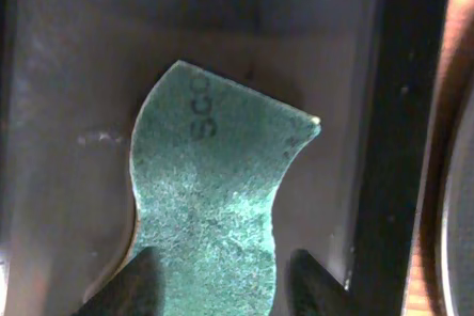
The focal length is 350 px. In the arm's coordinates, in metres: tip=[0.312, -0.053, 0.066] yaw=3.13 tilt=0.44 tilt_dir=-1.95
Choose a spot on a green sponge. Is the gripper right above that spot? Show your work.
Green sponge: pixel (220, 138)
Where the gripper would land: (201, 220)
Offset right in the image ≈ 0.007 m
Offset up in the image ≈ 0.034 m
Image right, in the arm's axes = (cos(yaw), sin(yaw)) = (cos(3.13), sin(3.13)) = (-1.000, 0.012)
Image up, in the arm's axes = (-sin(yaw), cos(yaw)) = (-0.012, -1.000)
Move = offset right * image right + offset up * image up = 0.007 * (-1.000, 0.012) + 0.034 * (-0.012, -1.000) = (-0.007, -0.034) m
New position = tip + move = (0.312, -0.053) + (-0.007, -0.034) = (0.305, -0.087) m
Length of the move = sqrt((-0.007)^2 + (-0.034)^2) = 0.035 m
Lined up (within 0.02 m)? 0.035 >= 0.02, so no
